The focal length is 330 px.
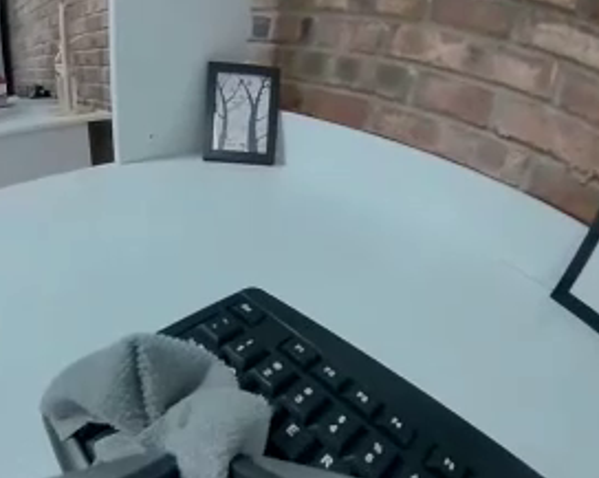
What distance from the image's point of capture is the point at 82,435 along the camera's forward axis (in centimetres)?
10.3

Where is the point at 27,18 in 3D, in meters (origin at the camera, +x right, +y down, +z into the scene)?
(-1.298, -1.231, 1.243)

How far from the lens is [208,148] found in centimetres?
50.2

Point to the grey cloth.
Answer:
(170, 421)

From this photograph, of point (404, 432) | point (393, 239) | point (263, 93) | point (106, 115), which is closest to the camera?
point (404, 432)

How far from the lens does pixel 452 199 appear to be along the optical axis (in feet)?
1.389

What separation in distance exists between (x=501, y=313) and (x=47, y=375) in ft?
1.154

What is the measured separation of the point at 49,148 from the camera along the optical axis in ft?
2.567

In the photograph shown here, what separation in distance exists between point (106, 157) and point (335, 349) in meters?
1.075

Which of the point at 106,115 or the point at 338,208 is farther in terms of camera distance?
the point at 106,115

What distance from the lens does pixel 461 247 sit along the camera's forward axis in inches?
15.98

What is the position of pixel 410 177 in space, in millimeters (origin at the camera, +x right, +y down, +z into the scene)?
(146, -82, 449)

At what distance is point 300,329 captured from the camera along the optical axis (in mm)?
181

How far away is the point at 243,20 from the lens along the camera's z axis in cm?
51.8

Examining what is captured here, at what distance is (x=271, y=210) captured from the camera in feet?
1.231

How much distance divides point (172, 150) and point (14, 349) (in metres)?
0.423

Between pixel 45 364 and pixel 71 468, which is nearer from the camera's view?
pixel 71 468

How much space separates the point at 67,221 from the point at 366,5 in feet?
1.695
